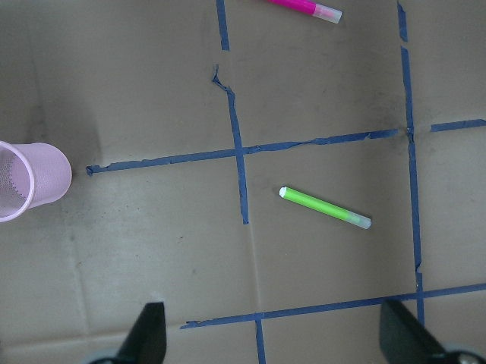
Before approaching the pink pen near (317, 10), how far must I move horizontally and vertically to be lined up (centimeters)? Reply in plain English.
Needs 8.1 cm to the right and 25.1 cm up to point at the pink pen near (317, 10).

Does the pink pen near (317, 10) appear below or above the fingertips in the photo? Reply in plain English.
The pink pen near (317, 10) appears above the fingertips in the photo.

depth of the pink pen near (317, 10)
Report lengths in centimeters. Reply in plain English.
Approximately 45.3 cm.

